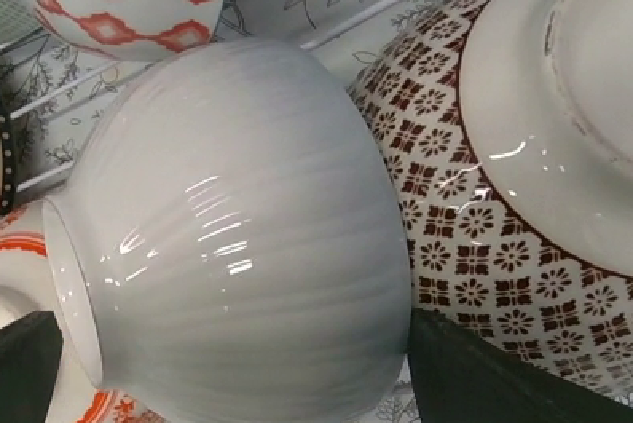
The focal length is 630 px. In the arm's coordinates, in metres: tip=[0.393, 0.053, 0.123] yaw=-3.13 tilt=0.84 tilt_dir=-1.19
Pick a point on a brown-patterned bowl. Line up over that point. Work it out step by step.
Brown-patterned bowl: at (525, 160)
Going straight down, the gripper lands at: (232, 327)
Offset right in the image ≈ 0.062 m
Offset up in the image ≈ 0.038 m
Image right, in the arm's axes = (cos(yaw), sin(yaw)) = (cos(-3.13), sin(-3.13)) = (-1.000, -0.012)
Image up, in the arm's axes = (-sin(yaw), cos(yaw)) = (0.012, -1.000)
Move = offset right × image right + offset up × image up = 0.062 × (-1.000, -0.012) + 0.038 × (0.012, -1.000) = (-0.062, -0.039) m
Goal = tip + move = (0.393, 0.053) + (-0.062, -0.039) = (0.331, 0.014) m
Distance to move = √((-0.062)² + (-0.039)²) = 0.073 m
Lined up before the move (within 0.02 m)? 0.073 ≥ 0.02, so no
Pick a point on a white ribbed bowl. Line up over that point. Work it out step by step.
White ribbed bowl: at (238, 232)
Going straight down, the gripper lands at: (232, 327)
Offset right in the image ≈ 0.007 m
Offset up in the image ≈ 0.024 m
Image right, in the arm's axes = (cos(yaw), sin(yaw)) = (cos(-3.13), sin(-3.13)) = (-1.000, -0.012)
Image up, in the arm's axes = (-sin(yaw), cos(yaw)) = (0.012, -1.000)
Move = offset right × image right + offset up × image up = 0.007 × (-1.000, -0.012) + 0.024 × (0.012, -1.000) = (-0.007, -0.024) m
Goal = tip + move = (0.393, 0.053) + (-0.007, -0.024) = (0.386, 0.029) m
Distance to move = √((-0.007)² + (-0.024)²) = 0.025 m
Lined up before the move (within 0.02 m)? 0.025 ≥ 0.02, so no
